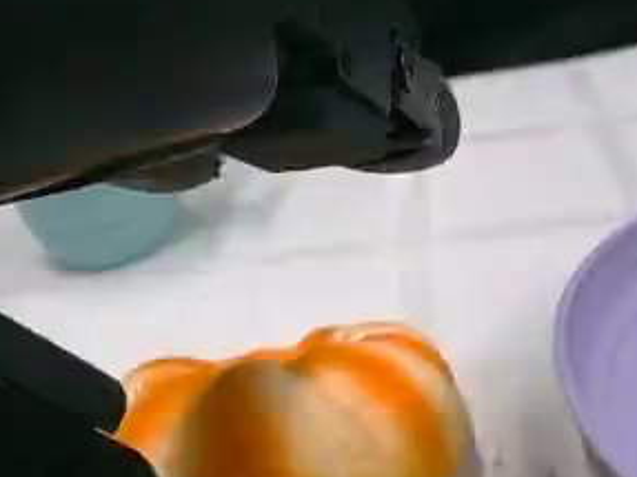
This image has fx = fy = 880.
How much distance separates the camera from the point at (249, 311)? 34.2 cm
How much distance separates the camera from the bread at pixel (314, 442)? 20.2 cm
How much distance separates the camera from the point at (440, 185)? 41.1 cm
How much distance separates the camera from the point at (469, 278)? 33.6 cm
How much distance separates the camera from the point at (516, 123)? 45.8 cm
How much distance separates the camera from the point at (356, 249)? 37.2 cm
